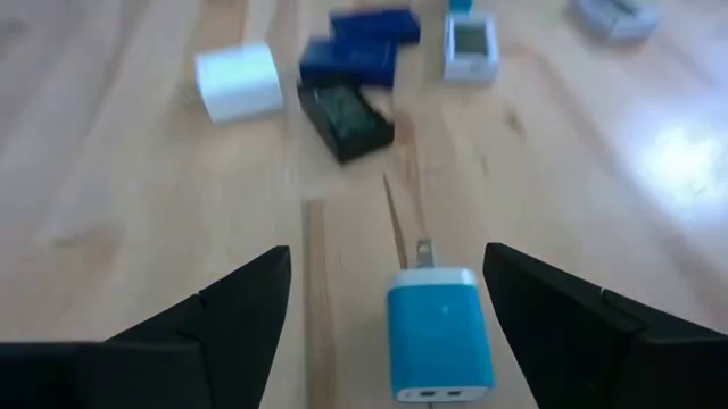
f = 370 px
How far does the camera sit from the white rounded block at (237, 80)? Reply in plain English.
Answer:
It's about 8.3 inches away.
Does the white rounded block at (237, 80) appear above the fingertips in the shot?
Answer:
Yes.
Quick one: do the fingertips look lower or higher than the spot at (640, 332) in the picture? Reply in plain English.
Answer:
In the picture, the fingertips appear higher than the spot at (640, 332).
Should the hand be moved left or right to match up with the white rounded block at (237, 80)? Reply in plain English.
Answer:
It's left for the white rounded block at (237, 80).
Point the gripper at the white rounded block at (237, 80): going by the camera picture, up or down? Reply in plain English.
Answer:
Up, in the camera frame.
